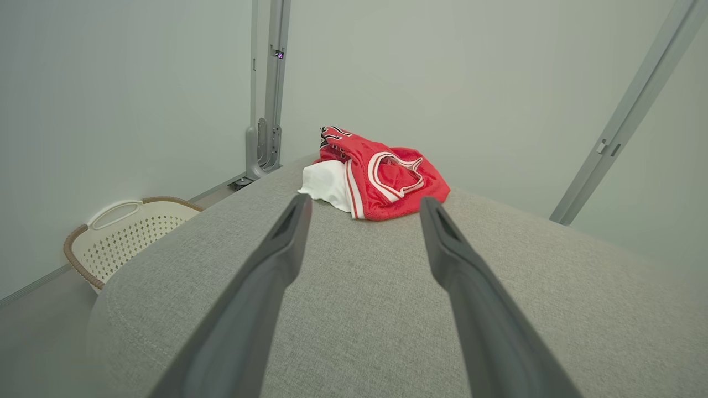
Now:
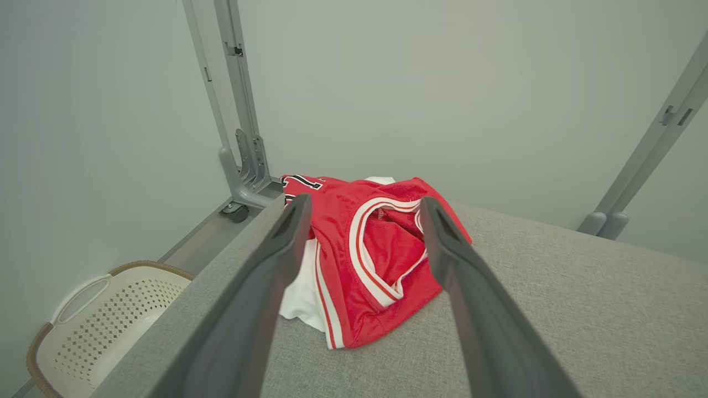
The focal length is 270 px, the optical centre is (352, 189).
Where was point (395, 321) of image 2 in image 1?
[398, 212]
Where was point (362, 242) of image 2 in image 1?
[376, 170]
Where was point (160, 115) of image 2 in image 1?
[214, 84]
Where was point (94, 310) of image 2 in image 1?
[125, 226]
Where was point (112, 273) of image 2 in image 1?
[143, 200]
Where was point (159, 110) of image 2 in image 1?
[215, 80]
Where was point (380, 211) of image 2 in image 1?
[389, 159]
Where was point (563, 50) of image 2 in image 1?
[527, 89]
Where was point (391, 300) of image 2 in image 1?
[397, 198]
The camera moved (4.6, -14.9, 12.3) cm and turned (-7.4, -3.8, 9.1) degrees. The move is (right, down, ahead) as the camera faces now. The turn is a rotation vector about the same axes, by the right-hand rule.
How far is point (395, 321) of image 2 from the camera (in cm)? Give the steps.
Match in image 1: (398, 212)
Lens distortion: small
Without the rotation = (398, 212) rotated by (7.4, 3.8, -9.1) degrees = (417, 168)
Parallax in y = 168 − 321 = -153 px
Pixels from centre = 168 − 189 = -21 px
Depth = (focal length × move down − pixels from centre × move ahead) / parallax = (270 × (-14.9) − (-21) × 12.3) / (-153) = (-4023 − (-258.3)) / (-153) = -3764.7 / (-153) = 24.6 cm
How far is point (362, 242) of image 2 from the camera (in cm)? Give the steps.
Match in image 1: (376, 170)
Lens distortion: small
Without the rotation = (376, 170) rotated by (7.4, 3.8, -9.1) degrees = (389, 129)
Parallax in y = 129 − 242 = -113 px
Pixels from centre = 129 − 189 = -60 px
Depth = (focal length × move down − pixels from centre × move ahead) / parallax = (270 × (-14.9) − (-60) × 12.3) / (-113) = (-4023 − (-738)) / (-113) = -3285 / (-113) = 29.1 cm
